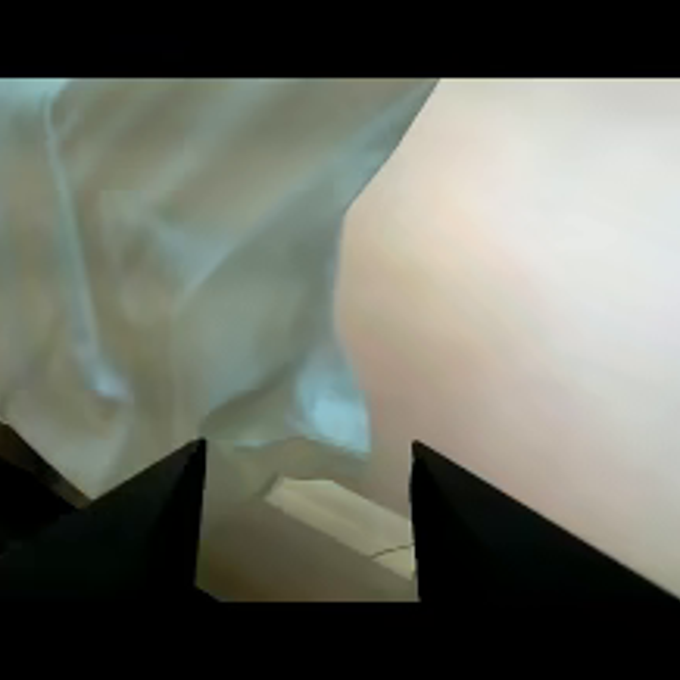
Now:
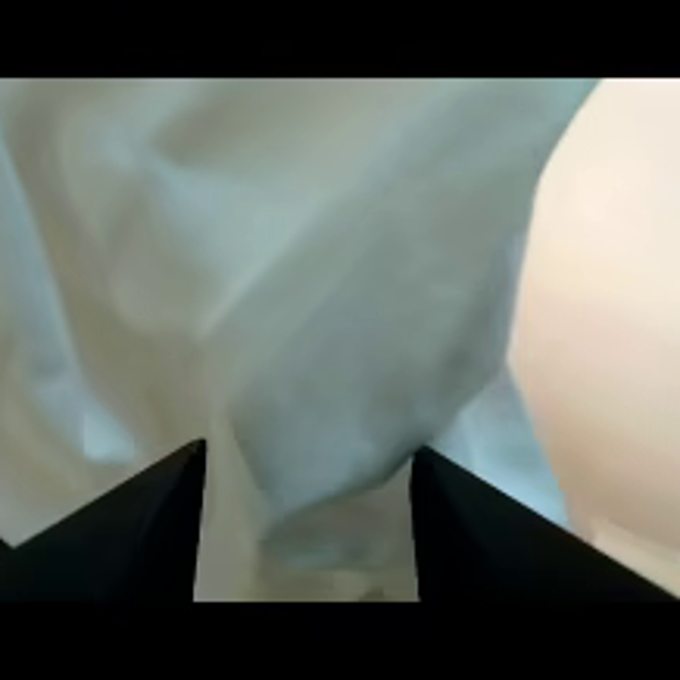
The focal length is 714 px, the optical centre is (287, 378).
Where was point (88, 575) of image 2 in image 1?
on the gripper
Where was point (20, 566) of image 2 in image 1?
on the gripper
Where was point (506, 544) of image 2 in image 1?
on the gripper
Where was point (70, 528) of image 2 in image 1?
on the gripper
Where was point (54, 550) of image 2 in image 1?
on the gripper
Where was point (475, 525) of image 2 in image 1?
on the gripper
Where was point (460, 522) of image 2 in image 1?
on the gripper
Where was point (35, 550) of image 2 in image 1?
on the gripper
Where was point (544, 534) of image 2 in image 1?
on the gripper
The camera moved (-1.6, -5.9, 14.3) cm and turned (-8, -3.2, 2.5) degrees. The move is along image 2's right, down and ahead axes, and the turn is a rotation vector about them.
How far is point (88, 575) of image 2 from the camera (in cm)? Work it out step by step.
Match in image 1: it moves with the camera, so can't triangulate
Estimated depth ≈ 10.4 cm
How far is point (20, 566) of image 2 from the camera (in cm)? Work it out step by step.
Match in image 1: it moves with the camera, so can't triangulate
Estimated depth ≈ 10.5 cm
